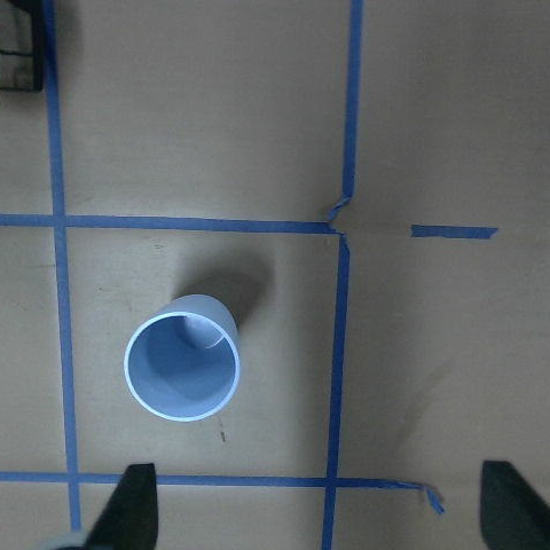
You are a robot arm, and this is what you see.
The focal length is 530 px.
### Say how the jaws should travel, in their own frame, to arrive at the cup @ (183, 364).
9.2 centimeters to the left, 4.4 centimeters down, 27.5 centimeters forward

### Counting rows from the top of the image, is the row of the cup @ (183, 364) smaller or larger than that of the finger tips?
smaller

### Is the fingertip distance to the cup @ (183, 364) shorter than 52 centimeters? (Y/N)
Y

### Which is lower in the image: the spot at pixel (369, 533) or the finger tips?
the spot at pixel (369, 533)

